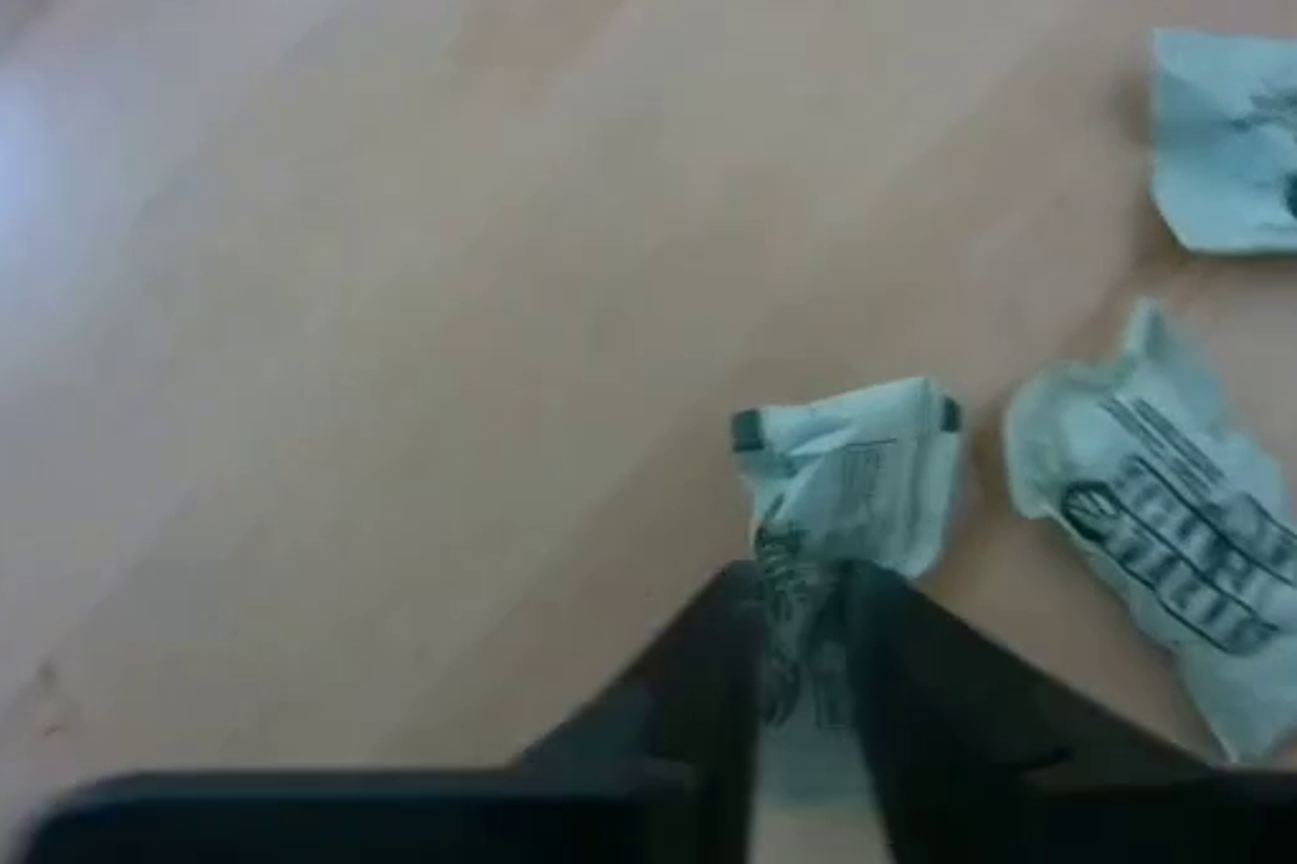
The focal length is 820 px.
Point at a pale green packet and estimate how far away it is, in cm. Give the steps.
Position in the image: (1138, 464)
Edges: (1118, 594), (1277, 472)
Size in pixels = √((1277 - 1118)² + (594 - 472)²) = 200 px
Actual size ≈ 2.3 cm
Distance = focal length × actual size / size in pixels = 820 × 2.3 / 200 = 9.4 cm
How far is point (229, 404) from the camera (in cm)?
11.2
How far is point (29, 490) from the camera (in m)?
0.115
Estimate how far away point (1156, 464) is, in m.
0.097
